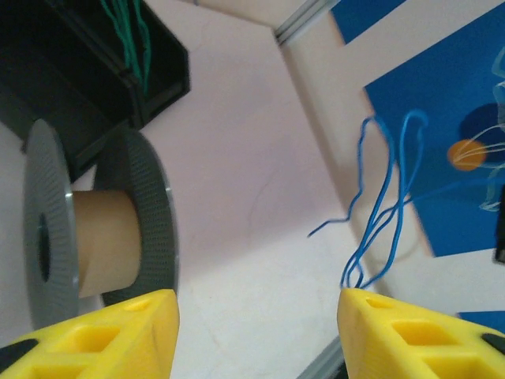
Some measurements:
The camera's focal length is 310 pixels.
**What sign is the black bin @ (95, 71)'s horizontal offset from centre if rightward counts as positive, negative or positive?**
negative

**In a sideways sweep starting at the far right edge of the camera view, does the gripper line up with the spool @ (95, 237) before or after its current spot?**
after

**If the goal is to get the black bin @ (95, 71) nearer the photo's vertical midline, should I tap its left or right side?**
left

